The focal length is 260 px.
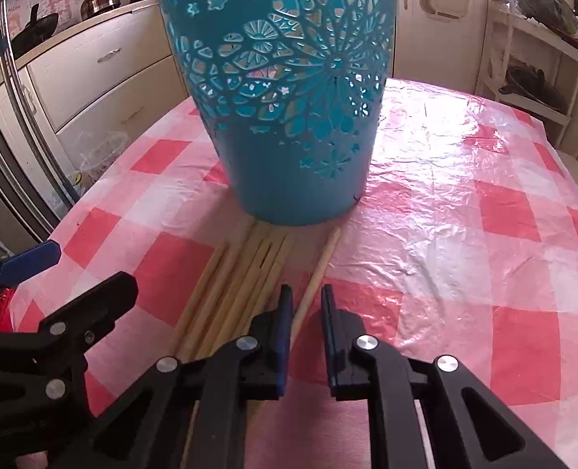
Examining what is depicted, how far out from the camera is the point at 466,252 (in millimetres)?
130

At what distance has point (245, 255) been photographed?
153mm

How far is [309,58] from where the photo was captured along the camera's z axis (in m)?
0.079

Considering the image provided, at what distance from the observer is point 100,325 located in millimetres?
75

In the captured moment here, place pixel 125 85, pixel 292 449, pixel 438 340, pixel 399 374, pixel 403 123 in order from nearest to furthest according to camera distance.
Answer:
pixel 399 374, pixel 292 449, pixel 438 340, pixel 403 123, pixel 125 85

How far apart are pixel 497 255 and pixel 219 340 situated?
16.9cm

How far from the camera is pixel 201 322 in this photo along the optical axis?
127 mm

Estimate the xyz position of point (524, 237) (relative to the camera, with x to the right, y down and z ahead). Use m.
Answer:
(0.164, 0.003, 0.126)

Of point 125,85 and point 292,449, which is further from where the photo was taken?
point 125,85

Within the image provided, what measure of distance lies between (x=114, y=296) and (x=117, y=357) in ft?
0.192

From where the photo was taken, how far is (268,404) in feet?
0.322

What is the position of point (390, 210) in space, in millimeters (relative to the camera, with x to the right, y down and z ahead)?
(66, -15, 161)

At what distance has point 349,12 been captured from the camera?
0.066m

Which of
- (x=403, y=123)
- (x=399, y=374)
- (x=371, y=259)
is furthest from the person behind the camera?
(x=403, y=123)

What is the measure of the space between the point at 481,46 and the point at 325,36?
3.605ft

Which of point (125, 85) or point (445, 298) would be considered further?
point (125, 85)

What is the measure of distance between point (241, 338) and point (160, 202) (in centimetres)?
15.8

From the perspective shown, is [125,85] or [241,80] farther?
[125,85]

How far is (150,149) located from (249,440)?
0.286 m

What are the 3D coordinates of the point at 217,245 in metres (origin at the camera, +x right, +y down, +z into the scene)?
(-0.046, 0.007, 0.160)

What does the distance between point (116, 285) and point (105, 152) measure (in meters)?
0.996

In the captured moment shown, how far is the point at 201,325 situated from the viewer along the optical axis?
12.6 cm

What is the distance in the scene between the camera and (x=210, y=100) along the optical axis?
0.331 ft
